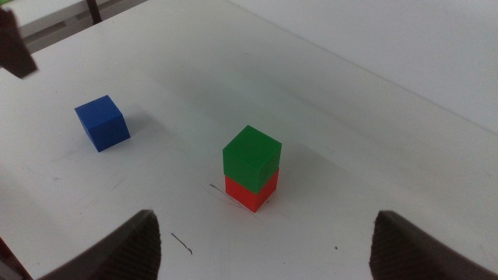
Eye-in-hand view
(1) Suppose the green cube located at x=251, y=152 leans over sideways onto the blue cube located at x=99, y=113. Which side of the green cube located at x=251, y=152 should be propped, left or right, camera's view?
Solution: left
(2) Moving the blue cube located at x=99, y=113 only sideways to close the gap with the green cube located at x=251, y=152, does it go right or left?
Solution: right
